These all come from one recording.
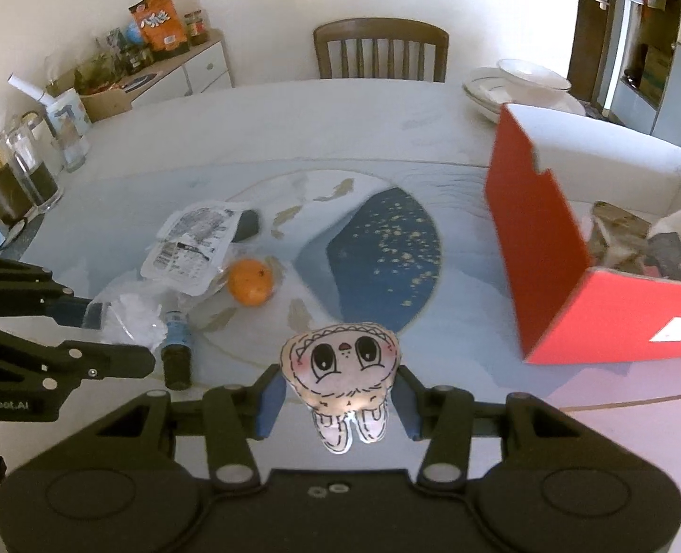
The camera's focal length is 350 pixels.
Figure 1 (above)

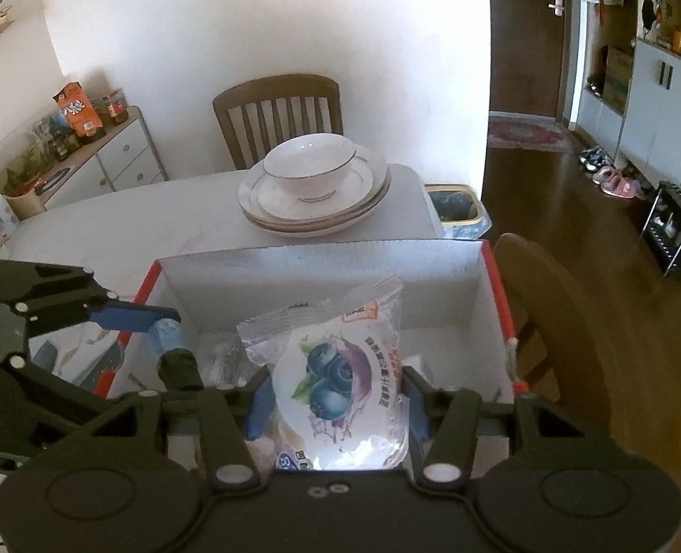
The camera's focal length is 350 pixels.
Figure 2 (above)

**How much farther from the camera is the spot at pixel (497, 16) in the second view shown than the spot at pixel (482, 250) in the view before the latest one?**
153.5 cm

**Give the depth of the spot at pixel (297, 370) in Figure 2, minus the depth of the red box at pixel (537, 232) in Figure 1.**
-9.8 cm

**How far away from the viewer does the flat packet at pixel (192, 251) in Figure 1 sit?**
25.6 cm

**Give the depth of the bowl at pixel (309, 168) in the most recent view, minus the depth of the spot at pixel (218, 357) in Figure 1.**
16.3 cm

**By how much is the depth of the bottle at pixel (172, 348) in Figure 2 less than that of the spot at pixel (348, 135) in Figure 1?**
27.1 cm

